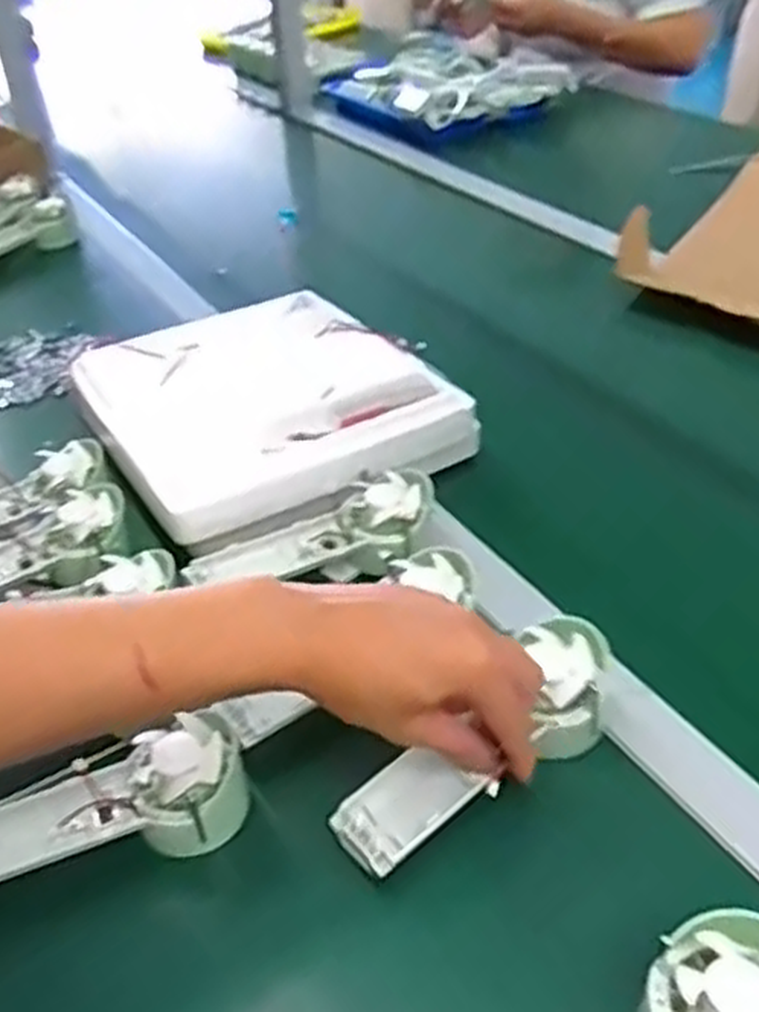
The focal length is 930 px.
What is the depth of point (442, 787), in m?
0.48
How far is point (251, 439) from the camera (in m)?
0.72
